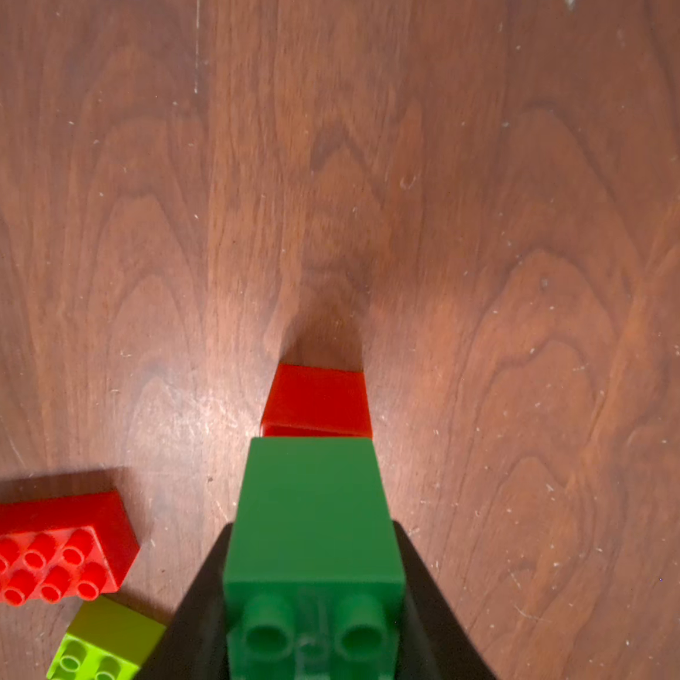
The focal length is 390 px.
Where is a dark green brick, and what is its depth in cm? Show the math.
Pixel: (312, 564)
Edges: (226, 558), (400, 558)
Apparent size = 400 - 226 = 174 px
Real size ≈ 3.1 cm
Depth = focal length × real size / apparent size = 390 × 3.1 / 174 = 6.9 cm
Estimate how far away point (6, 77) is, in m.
0.122
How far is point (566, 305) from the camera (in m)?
0.138
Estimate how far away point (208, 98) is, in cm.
12.2
